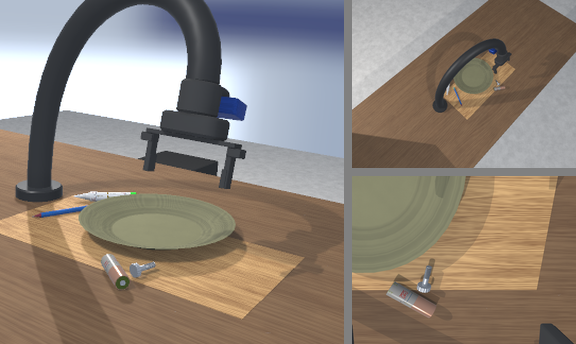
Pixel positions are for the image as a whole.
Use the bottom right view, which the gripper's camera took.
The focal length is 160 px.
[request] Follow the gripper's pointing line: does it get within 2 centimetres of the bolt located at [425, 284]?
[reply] no
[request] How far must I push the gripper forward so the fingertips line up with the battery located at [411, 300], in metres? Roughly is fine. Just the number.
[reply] 0.13
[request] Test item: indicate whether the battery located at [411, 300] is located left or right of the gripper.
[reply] left
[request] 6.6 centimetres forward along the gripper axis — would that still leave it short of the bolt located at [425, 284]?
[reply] yes
